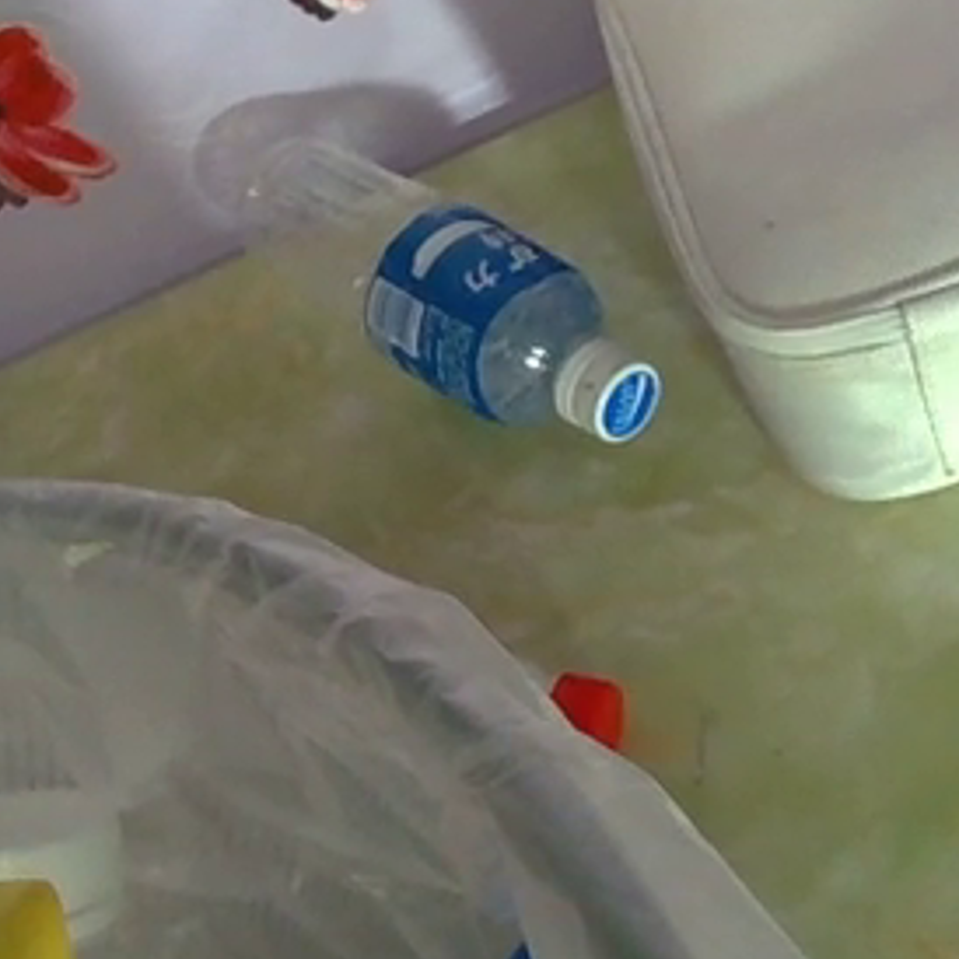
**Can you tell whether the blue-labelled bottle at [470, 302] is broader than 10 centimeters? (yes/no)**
No.

